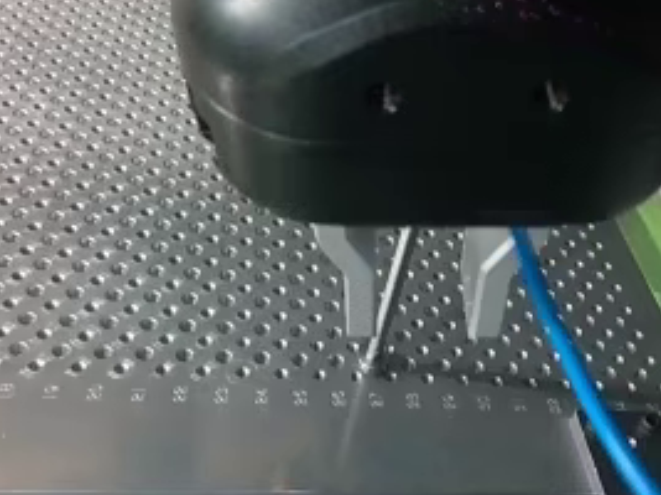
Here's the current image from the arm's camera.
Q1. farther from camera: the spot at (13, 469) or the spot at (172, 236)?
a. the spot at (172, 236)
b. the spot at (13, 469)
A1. a. the spot at (172, 236)

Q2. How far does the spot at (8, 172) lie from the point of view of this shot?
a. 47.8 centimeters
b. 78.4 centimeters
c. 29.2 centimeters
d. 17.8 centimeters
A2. a. 47.8 centimeters

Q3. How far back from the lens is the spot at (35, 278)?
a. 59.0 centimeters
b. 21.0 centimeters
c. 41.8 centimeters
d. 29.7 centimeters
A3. c. 41.8 centimeters

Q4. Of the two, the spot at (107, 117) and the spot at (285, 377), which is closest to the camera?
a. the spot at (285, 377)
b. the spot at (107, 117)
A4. a. the spot at (285, 377)

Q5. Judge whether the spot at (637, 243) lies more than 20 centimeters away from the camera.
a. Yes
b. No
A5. a. Yes

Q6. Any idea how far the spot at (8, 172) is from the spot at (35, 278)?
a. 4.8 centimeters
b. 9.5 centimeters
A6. b. 9.5 centimeters

